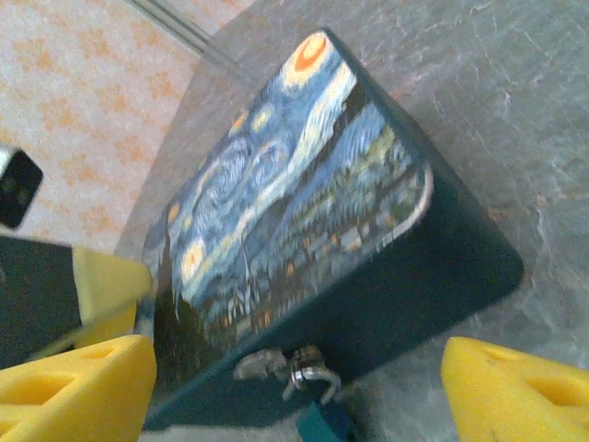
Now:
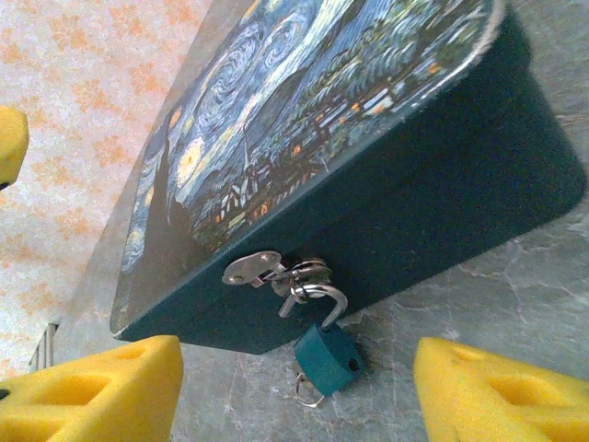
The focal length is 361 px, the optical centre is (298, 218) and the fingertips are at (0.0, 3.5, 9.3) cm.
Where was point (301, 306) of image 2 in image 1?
[301, 391]
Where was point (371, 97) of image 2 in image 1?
[345, 232]
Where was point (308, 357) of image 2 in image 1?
[310, 433]
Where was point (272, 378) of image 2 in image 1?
out of view
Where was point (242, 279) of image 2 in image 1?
[250, 374]
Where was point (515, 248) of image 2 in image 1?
[476, 324]
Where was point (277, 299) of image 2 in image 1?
[279, 384]
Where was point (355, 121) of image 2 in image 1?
[335, 254]
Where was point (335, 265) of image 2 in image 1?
[328, 349]
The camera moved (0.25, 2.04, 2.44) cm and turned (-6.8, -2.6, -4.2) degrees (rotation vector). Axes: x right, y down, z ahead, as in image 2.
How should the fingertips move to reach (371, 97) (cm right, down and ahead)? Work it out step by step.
Match in image 1: (345, 232)
Lens distortion: small
Without the rotation = (345, 232) rotated by (6.8, 2.6, 4.2) degrees = (362, 193)
Parallax in y = 193 - 97 = 96 px
Pixels from centre = 193 - 218 = -25 px
Depth = (focal length * move down - pixels from centre * move ahead) / parallax = (361 * 2.04 - (-25) * 2.44) / 96 = (736.44 - (-61)) / 96 = 797.44 / 96 = 8.3 cm
Right of the camera = (x - centre x) * depth / focal length = (371 - 298) * 8.3 / 361 = 1.7 cm
Down from the camera = (y - centre y) * depth / focal length = (97 - 218) * 8.3 / 361 = -2.8 cm
From the fingertips = (right, down, depth) - fingertips = (1.7, -2.8, 8.3) - (0.0, 3.5, 9.3) = (1.7, -6.3, -1.0) cm
Would closing now pinch that exact spot? no
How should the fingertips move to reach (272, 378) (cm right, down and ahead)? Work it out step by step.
Match in image 1: out of view, so can't triangulate
Depth by eye ≈ 17.6 cm
Right of the camera = (x - centre x) * depth / focal length = (272 - 298) * 17.6 / 361 = -1.3 cm
Down from the camera = (y - centre y) * depth / focal length = (378 - 218) * 17.6 / 361 = 7.8 cm
From the fingertips = (right, down, depth) - fingertips = (-1.3, 7.8, 17.6) - (0.0, 3.5, 9.3) = (-1.3, 4.3, 8.3) cm
Would closing now pinch that exact spot? no
